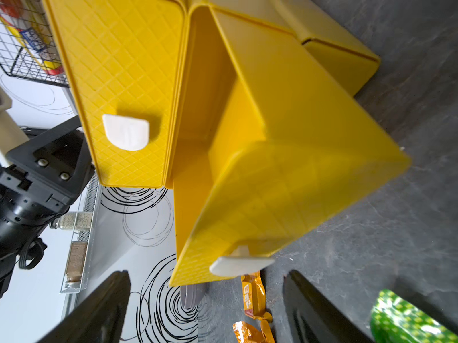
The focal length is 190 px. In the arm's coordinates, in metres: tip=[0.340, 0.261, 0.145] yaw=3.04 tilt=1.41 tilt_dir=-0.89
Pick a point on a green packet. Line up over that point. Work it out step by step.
Green packet: pixel (400, 324)
Where the gripper would land: (410, 272)
Error right in the image ≈ -0.007 m
Error up in the image ≈ -0.028 m
Image right, in the arm's axes = (cos(yaw), sin(yaw)) = (cos(3.04), sin(3.04)) = (-0.995, 0.101)
Image up, in the arm's axes = (-sin(yaw), cos(yaw)) = (-0.101, -0.995)
Move = error right · image right + error up · image up = -0.007 · (-0.995, 0.101) + (-0.028) · (-0.101, -0.995) = (0.010, 0.027) m
New position = tip + move = (0.340, 0.261) + (0.010, 0.027) = (0.350, 0.288) m
Length of the move = √(0.010² + 0.027²) = 0.029 m
Lined up before moving (within 0.02 m)? 0.029 ≥ 0.02, so no
